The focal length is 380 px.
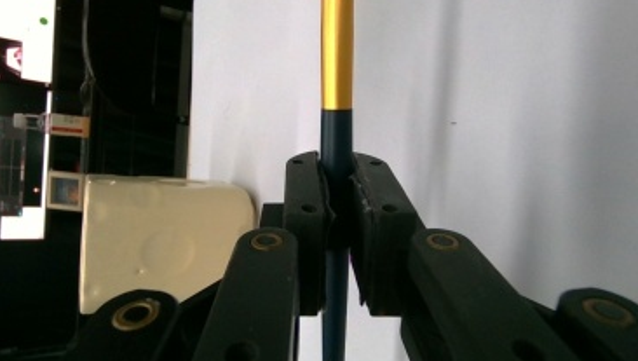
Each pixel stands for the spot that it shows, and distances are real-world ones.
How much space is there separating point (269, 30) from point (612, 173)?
0.235 meters

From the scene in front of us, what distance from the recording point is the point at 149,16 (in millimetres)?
1000

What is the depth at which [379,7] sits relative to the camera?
174 mm

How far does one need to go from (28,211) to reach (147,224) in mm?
1534

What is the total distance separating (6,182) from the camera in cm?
134.7

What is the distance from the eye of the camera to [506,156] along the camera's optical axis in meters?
0.120

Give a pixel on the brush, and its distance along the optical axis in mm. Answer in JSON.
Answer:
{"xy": [337, 54], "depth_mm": 80}

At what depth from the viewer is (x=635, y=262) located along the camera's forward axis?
0.301 feet

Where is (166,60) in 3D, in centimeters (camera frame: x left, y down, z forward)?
(66.1, -52.1, 162.3)

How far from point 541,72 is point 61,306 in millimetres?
1763

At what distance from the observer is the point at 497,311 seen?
0.056 meters

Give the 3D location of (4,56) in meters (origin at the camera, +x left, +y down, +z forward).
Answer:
(1.149, -0.452, 1.348)

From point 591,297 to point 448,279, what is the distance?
23 mm

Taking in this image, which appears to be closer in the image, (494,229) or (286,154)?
(494,229)

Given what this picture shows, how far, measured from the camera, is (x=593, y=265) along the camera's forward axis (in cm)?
9.9

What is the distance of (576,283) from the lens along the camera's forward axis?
0.334 ft

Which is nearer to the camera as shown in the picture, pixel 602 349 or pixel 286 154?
pixel 602 349

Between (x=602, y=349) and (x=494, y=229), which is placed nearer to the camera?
(x=602, y=349)
